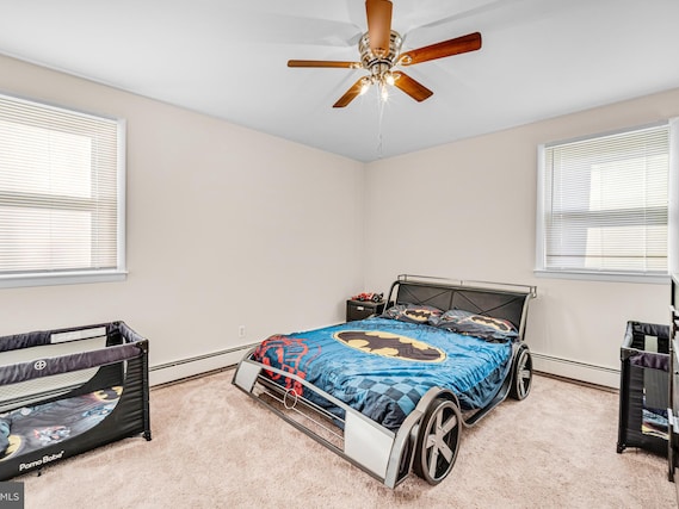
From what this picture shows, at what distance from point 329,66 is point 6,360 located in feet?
9.82

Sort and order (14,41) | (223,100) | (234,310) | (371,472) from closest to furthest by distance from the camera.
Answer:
(371,472), (14,41), (223,100), (234,310)

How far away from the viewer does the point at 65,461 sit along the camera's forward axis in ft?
6.36

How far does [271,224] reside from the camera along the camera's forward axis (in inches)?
156

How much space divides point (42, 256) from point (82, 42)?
159 cm

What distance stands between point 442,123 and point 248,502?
3629mm

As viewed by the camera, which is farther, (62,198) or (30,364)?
(62,198)

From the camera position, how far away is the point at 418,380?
7.06 feet

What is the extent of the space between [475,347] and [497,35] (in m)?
2.34

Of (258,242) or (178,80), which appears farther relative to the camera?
(258,242)

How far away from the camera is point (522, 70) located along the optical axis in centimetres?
254

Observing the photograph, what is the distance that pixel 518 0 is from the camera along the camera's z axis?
5.97 feet

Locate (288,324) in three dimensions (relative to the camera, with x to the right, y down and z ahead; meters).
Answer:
(-0.66, 0.90, 4.20)

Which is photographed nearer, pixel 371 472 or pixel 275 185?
pixel 371 472

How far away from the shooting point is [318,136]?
3.98 m

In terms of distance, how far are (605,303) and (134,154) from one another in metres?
4.57

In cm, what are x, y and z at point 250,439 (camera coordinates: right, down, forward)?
(-62, 128, 225)

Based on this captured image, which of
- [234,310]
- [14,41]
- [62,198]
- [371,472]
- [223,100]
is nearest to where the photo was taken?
[371,472]

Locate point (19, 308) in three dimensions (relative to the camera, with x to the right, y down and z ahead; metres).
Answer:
(-2.38, 0.40, 2.35)

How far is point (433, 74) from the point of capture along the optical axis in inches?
102

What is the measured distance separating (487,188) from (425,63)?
1.96 meters

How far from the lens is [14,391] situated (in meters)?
2.25

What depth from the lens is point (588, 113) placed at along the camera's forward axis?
10.9 ft
